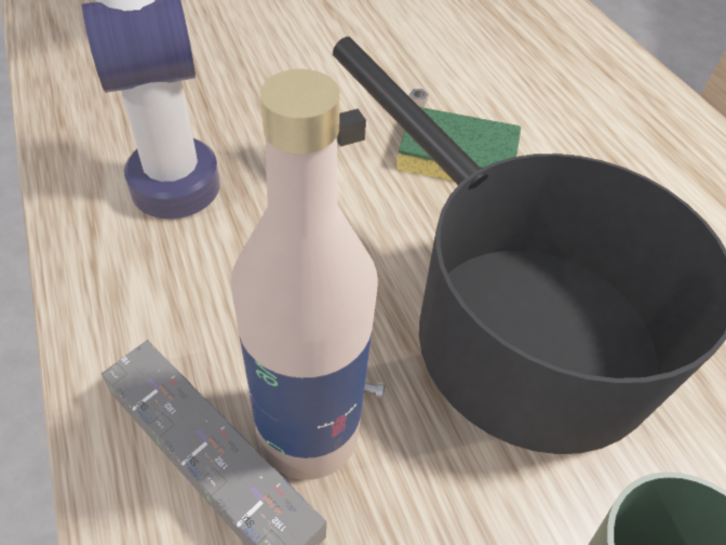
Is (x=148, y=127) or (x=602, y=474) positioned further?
(x=148, y=127)

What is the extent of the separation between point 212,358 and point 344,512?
15.9cm

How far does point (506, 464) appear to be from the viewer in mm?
469

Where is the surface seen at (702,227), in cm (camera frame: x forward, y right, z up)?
(47.0, 24.1, 3.2)

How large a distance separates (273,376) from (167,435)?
13.4 centimetres

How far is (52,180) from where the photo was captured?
2.028ft

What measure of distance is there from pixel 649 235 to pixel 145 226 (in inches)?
17.15

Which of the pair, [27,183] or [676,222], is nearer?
[676,222]

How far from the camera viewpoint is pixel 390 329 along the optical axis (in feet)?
1.753

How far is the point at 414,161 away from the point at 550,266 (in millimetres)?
166

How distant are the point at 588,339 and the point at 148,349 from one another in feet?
1.152

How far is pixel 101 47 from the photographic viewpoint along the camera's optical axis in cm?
45.6

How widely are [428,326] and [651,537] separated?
0.196 metres

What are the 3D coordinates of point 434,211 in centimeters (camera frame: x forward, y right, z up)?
(62.1, 6.9, 5.9)

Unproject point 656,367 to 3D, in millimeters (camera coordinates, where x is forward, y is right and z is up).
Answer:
(523, 233, -75)

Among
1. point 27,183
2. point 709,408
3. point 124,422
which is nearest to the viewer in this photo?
point 124,422

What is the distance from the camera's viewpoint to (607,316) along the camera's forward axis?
1.808ft

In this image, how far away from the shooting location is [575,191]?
0.530m

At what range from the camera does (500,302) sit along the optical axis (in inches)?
21.79

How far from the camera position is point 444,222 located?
47.7 centimetres

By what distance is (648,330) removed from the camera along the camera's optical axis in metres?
0.544

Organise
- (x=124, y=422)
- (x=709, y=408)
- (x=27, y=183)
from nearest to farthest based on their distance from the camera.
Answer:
(x=124, y=422) < (x=709, y=408) < (x=27, y=183)

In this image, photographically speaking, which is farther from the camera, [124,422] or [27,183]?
[27,183]
